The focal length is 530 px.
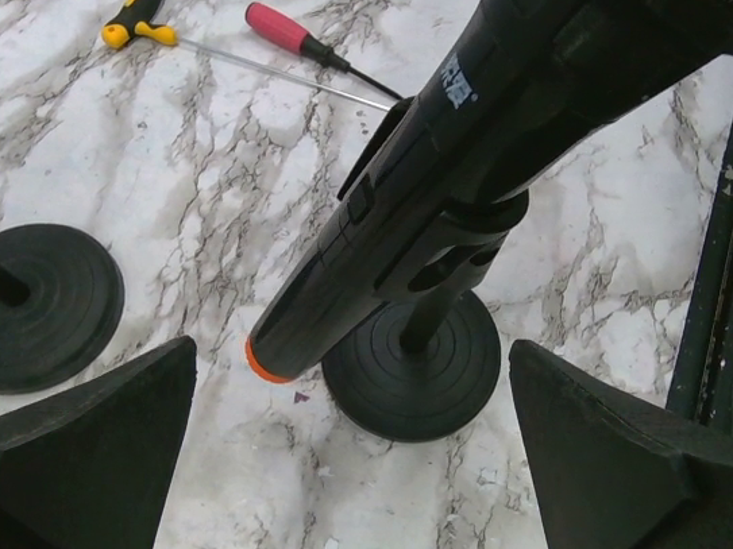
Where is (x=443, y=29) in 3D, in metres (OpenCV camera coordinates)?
(0.067, -0.213, 0.460)

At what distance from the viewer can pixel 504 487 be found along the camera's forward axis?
30.4 centimetres

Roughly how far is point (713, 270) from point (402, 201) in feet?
1.08

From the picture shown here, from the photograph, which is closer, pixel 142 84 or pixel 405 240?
pixel 405 240

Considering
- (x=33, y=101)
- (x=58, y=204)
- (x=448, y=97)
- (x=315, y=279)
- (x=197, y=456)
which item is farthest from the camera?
(x=33, y=101)

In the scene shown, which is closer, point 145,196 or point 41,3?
point 145,196

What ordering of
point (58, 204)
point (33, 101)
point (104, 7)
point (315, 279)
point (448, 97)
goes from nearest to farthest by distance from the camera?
point (448, 97) < point (315, 279) < point (58, 204) < point (33, 101) < point (104, 7)

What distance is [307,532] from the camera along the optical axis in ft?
0.96

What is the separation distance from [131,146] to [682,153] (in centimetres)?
42.5

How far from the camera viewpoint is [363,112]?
0.42m

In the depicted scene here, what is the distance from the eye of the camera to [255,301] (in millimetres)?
349

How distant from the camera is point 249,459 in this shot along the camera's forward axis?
30.7 centimetres

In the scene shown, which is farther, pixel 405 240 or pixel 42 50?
pixel 42 50

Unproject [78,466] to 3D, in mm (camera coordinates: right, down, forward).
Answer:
(-50, 33, 91)

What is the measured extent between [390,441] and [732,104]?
0.40 m

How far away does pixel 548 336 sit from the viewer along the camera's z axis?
0.34 meters

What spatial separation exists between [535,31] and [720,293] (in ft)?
1.14

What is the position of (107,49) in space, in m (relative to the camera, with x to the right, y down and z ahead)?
(-0.213, -0.185, 0.439)

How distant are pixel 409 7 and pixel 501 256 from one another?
0.25 metres

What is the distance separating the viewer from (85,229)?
1.207 feet

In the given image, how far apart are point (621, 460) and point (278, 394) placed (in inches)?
10.36

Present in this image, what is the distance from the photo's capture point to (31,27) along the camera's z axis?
1.467 feet

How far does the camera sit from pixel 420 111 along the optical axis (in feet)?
0.42
